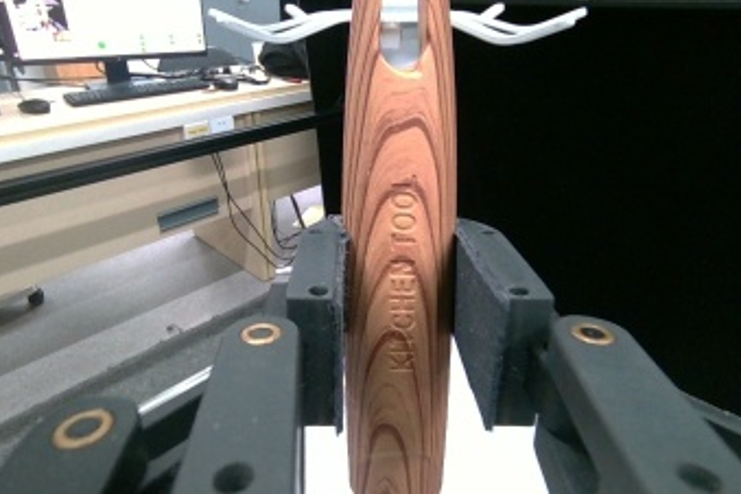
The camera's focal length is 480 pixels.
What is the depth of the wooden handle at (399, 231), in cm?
10.3
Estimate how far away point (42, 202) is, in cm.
125.8
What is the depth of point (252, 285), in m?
1.863
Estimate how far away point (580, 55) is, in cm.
100.4
